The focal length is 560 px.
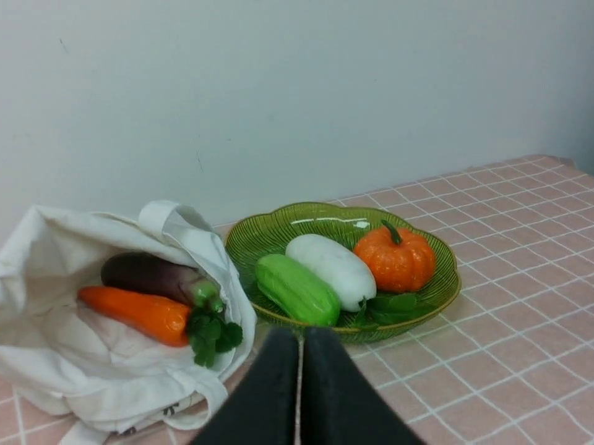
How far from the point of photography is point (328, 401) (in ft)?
0.28

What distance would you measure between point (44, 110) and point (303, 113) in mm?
298

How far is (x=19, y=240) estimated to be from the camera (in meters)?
0.39

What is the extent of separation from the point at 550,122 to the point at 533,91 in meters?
0.09

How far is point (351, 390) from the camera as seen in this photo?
0.288 ft

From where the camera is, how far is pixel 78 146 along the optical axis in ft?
1.91

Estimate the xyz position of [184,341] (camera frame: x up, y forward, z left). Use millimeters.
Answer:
(-101, 472, 95)

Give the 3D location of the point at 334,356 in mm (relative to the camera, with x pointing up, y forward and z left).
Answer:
(-24, 99, -7)

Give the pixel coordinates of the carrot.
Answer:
(138,311)

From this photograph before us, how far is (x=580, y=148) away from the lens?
3.399 feet

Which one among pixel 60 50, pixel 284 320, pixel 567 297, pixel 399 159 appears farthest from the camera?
pixel 399 159

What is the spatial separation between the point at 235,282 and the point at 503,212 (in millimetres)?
462

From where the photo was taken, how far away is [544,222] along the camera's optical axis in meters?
0.78

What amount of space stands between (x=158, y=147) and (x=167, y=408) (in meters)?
0.32

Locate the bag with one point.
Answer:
[47,345]

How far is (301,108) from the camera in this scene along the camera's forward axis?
2.283ft

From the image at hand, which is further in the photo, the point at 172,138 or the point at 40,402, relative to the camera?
the point at 172,138

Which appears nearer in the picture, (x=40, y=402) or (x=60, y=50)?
(x=40, y=402)

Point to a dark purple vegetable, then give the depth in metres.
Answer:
(147, 275), 0.500 metres

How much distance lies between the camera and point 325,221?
2.191 feet
